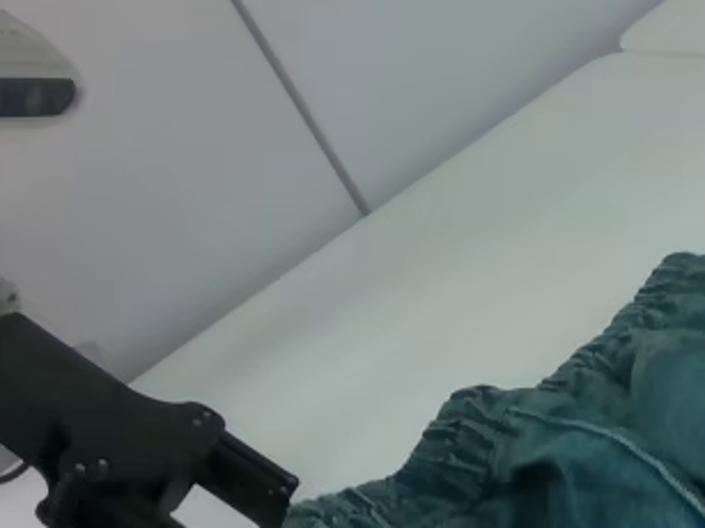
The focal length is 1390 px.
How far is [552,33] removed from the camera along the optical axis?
94.9 cm

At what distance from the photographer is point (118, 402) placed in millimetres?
512

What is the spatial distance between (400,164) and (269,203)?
93mm

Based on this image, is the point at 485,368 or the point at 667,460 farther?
the point at 485,368

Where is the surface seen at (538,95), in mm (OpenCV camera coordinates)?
(127, -115, 953)

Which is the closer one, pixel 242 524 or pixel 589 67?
pixel 242 524

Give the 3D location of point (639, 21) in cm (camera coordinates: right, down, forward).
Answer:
(19.8, -16.8, 96.4)

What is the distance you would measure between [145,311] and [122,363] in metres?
0.037

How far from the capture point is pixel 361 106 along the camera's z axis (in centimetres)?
91.6

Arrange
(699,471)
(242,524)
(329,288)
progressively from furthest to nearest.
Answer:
(329,288), (242,524), (699,471)

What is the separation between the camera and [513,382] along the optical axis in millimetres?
616

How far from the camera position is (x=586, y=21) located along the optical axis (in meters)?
0.956

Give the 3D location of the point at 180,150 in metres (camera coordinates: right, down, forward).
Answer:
(-0.105, -0.069, 0.881)

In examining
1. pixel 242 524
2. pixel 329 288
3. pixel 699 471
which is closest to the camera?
pixel 699 471

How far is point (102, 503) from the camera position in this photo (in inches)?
19.17

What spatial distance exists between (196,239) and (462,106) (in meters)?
0.199

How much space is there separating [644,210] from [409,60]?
10.54 inches

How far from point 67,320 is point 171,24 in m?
0.192

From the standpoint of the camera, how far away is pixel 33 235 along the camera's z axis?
86.3 cm

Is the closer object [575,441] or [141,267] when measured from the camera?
[575,441]

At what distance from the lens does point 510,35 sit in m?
0.938

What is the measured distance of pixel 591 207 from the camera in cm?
73.7

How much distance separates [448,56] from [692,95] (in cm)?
19.0
